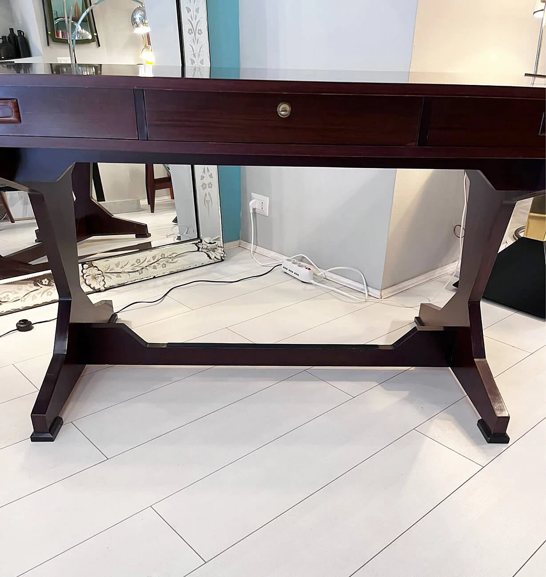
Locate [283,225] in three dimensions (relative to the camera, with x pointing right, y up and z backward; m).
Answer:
(0.05, 0.29, -2.15)

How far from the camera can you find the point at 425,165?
101 cm

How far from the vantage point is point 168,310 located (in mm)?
1742

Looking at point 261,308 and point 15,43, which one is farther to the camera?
point 261,308

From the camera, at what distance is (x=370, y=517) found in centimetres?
93

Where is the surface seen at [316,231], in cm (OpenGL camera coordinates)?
(18, 24, -202)

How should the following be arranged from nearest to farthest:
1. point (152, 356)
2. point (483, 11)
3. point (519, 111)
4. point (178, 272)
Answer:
point (519, 111) < point (152, 356) < point (483, 11) < point (178, 272)

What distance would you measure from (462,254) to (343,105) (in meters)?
0.66

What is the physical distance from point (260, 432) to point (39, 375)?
669mm

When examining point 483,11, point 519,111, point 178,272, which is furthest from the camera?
point 178,272

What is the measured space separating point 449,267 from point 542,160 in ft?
3.87

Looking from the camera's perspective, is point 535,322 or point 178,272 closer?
point 535,322

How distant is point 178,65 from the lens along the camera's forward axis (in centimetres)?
187

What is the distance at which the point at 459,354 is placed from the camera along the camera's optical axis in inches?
52.5

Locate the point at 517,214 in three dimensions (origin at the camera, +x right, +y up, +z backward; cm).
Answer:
(141, 42, -275)

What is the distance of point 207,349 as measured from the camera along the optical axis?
4.33ft

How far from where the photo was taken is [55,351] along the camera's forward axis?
1.23 m

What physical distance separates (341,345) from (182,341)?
0.52 meters

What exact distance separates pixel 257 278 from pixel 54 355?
97 centimetres

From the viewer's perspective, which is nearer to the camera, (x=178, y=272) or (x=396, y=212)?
(x=396, y=212)

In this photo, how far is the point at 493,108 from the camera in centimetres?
89

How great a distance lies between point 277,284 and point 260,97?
1.15 metres

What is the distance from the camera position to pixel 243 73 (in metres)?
1.06
